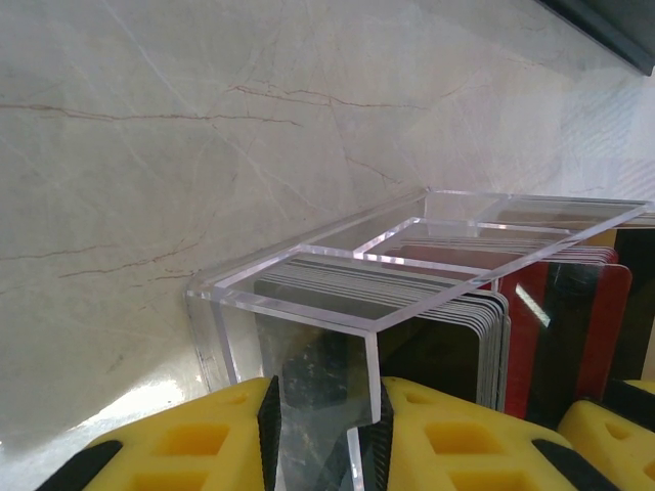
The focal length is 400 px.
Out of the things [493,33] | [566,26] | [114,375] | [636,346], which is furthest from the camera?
[566,26]

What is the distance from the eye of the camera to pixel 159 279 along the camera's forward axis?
0.306ft

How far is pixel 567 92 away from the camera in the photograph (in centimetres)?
20.8

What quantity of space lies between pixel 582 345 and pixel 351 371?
0.06 meters

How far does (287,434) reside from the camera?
3.95 inches

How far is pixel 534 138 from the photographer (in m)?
0.20

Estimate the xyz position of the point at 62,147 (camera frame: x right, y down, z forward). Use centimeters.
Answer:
(-4.9, -1.9, 7.6)

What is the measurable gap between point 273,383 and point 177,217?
0.04 meters

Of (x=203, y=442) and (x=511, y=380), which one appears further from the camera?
(x=511, y=380)

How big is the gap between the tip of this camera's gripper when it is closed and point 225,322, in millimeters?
31

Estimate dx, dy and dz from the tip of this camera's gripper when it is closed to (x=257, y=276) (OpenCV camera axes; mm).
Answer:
(-17, -28, 9)

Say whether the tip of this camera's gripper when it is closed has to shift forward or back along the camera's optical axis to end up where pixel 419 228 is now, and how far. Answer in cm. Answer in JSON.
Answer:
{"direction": "forward", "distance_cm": 4.2}

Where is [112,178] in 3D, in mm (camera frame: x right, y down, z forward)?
(-43, -14, 82)

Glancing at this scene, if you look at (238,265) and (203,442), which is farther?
(238,265)

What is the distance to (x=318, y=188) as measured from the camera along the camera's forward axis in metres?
0.12

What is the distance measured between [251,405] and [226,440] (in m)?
0.01

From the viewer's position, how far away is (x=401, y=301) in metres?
0.08

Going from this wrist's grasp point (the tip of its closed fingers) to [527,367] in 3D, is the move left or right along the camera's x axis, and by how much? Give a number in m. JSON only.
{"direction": "right", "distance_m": 0.052}

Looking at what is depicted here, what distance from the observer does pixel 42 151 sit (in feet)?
0.24

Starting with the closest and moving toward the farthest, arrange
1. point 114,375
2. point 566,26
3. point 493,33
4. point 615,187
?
point 114,375, point 493,33, point 566,26, point 615,187

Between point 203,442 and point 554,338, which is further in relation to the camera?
point 554,338

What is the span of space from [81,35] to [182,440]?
7.6cm

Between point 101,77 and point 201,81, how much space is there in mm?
20

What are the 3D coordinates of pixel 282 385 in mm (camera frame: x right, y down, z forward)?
(-9, 33, 95)

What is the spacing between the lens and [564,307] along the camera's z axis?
97 millimetres

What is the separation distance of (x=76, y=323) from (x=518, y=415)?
0.367ft

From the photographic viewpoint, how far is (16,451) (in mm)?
82
